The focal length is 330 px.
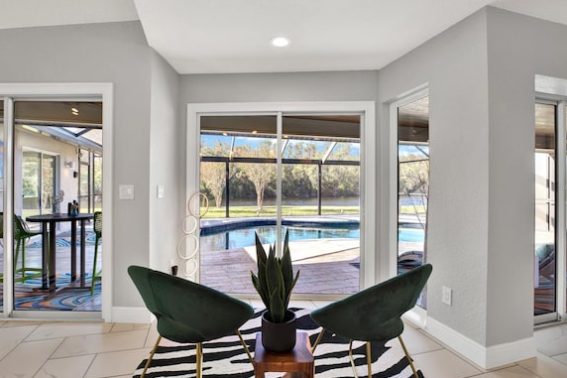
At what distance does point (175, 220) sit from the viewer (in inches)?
138

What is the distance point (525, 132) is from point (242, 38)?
7.33 feet

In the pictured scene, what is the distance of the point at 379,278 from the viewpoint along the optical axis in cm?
348

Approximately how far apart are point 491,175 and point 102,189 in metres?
3.10

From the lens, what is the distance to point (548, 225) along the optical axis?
299cm

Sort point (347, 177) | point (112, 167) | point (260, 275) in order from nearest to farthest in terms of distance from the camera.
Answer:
1. point (260, 275)
2. point (112, 167)
3. point (347, 177)

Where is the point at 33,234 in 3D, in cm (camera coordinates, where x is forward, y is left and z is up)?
(305, 239, -43)

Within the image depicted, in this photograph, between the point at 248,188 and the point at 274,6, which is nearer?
the point at 274,6

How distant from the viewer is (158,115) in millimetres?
2997

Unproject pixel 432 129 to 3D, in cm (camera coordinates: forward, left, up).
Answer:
(269, -122, 49)

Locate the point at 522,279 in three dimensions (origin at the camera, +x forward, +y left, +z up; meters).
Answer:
(2.32, -1.67, -0.63)

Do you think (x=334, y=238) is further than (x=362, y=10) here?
Yes

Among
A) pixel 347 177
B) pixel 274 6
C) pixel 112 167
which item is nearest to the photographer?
pixel 274 6

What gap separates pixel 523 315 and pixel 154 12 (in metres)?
3.36

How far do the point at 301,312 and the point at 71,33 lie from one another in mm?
3330

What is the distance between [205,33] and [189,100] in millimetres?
1066

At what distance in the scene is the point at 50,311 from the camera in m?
2.95

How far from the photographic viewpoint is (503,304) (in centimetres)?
227

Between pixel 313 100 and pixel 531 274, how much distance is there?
2389 mm

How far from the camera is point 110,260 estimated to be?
2843 millimetres

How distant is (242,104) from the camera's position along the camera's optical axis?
3500 mm

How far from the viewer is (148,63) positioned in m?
2.84

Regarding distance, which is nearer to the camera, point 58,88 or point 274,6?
point 274,6
